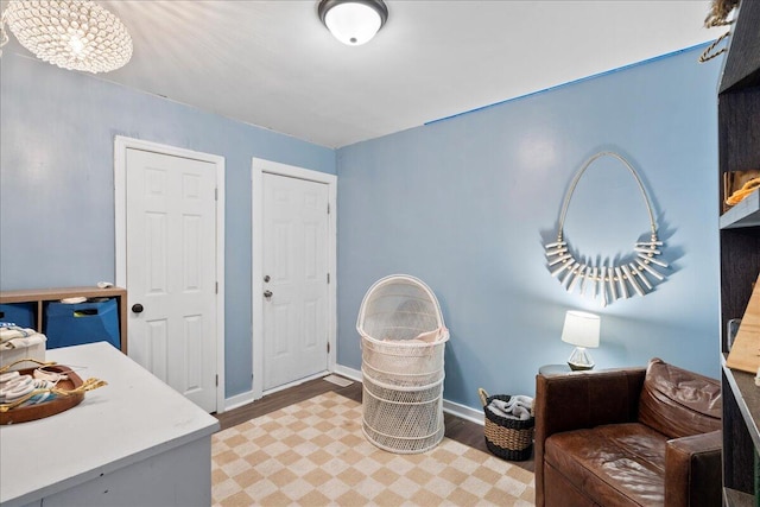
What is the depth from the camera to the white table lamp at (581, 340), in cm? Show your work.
Edges: (584, 311), (575, 371)
True size parallel to the image plane ≈ 33.8 cm
Apparent size = √((584 - 575)² + (371 - 311)²) = 61 px
Focal length ≈ 360 px
Depth = focal length × true size / apparent size = 360 × 33.8 / 61 = 199.5 cm
